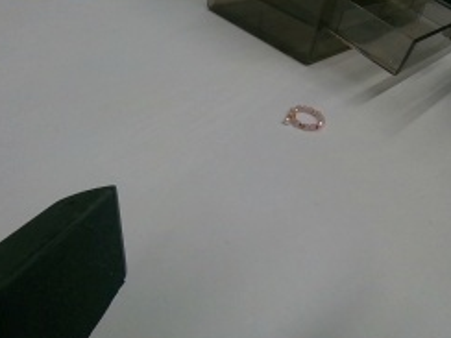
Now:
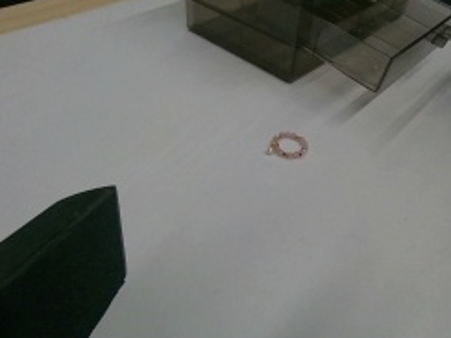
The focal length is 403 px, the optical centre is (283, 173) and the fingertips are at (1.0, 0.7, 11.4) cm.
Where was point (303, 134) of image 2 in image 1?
[321, 108]
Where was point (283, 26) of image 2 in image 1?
[306, 6]
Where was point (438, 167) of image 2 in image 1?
out of view
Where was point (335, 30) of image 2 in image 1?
[359, 14]
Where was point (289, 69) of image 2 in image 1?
[308, 51]
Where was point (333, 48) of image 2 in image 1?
[355, 34]
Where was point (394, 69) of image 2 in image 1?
[415, 55]
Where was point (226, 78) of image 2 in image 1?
[242, 55]
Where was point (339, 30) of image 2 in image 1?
[363, 13]
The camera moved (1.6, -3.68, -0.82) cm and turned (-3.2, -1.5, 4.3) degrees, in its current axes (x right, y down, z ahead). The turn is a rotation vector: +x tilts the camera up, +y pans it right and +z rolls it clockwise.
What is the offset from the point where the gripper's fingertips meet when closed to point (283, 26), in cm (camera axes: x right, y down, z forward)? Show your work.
In image 1: (306, 6)
Lens distortion: small
With the camera's turn undone = (306, 6) rotated by (3.2, 1.5, -4.3) degrees = (304, -23)
Disparity in y = -23 - 26 = -49 px
Pixels from centre = -23 - 173 = -196 px
Depth = (focal length × move down - pixels from centre × move ahead) / disparity = (403 × (-3.68) - (-196) × (-0.82)) / (-49) = (-1483.04 - 160.72) / (-49) = -1643.76 / (-49) = 33.5 cm
Right of the camera = (x - centre x) × depth / focal length = (283 - 283) × 33.5 / 403 = 0.0 cm
Down from the camera = (y - centre y) × depth / focal length = (26 - 173) × 33.5 / 403 = -12.2 cm
Offset = (right, down, depth) - fingertips = (0.0, -12.2, 33.5) - (1.0, 0.7, 11.4) = (-1.0, -12.9, 22.1) cm
Between the fingers? no
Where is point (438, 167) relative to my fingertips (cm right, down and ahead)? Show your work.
In image 1: out of view, so can't triangulate
Depth by eye ≈ 30.6 cm
Right of the camera = (x - centre x) × depth / focal length = (438 - 283) × 30.6 / 403 = 11.8 cm
Down from the camera = (y - centre y) × depth / focal length = (167 - 173) × 30.6 / 403 = -0.5 cm
Offset = (right, down, depth) - fingertips = (11.8, -0.5, 30.6) - (1.0, 0.7, 11.4) = (10.8, -1.2, 19.2) cm
Between the fingers? no
